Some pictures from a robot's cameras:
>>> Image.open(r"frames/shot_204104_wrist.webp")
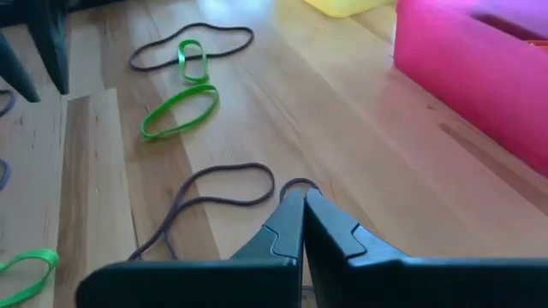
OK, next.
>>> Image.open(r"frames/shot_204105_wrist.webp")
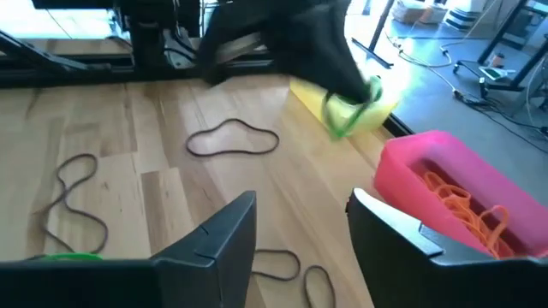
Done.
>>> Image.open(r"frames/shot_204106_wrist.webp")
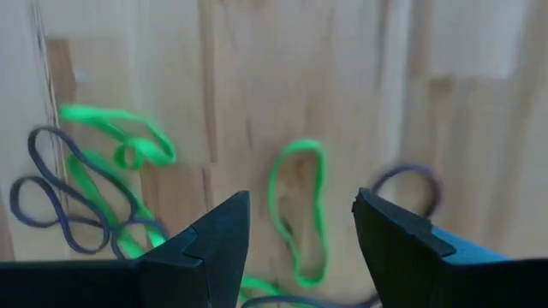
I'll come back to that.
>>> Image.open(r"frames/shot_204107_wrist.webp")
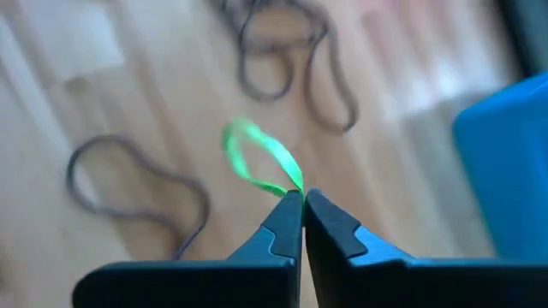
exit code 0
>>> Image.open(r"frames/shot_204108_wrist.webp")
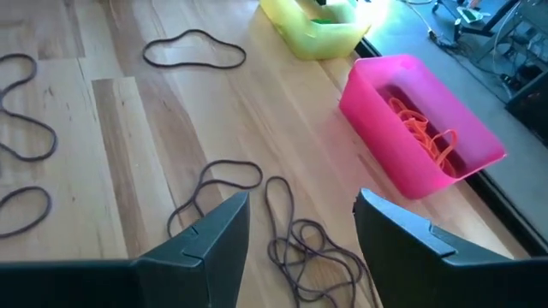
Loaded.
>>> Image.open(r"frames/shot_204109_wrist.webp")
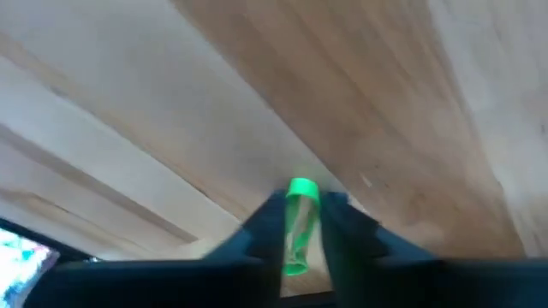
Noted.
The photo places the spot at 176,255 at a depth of seventeen centimetres.
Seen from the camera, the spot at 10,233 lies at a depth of sixteen centimetres.
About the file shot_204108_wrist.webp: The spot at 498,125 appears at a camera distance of two hundred ten centimetres.
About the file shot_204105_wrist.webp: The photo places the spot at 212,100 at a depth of forty-eight centimetres.
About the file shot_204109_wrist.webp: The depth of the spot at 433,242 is twelve centimetres.
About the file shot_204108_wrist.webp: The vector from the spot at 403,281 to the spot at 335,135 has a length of thirty centimetres.
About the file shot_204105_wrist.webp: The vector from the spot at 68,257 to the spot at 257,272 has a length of seventeen centimetres.
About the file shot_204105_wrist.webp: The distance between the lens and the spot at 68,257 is twenty-five centimetres.
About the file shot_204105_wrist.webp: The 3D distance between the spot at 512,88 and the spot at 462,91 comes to forty-four centimetres.
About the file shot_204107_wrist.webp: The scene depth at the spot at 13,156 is fourteen centimetres.
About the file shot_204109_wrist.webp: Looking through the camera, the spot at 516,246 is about eleven centimetres away.
